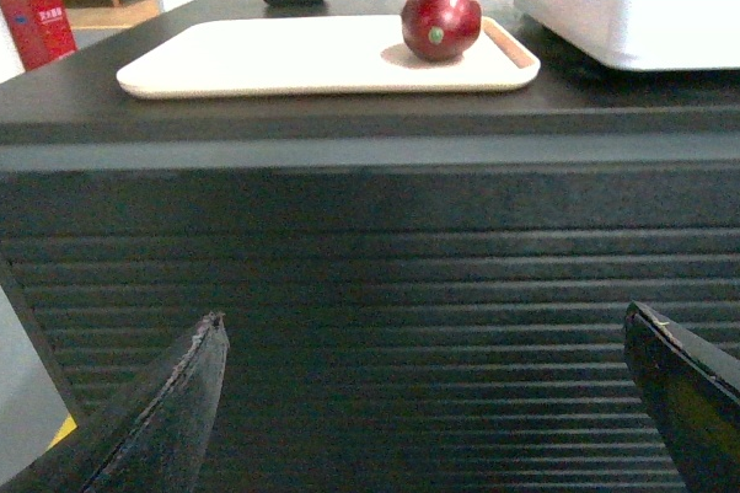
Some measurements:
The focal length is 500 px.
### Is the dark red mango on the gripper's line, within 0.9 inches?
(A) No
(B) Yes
(A) No

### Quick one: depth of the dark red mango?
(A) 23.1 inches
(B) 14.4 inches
(B) 14.4 inches

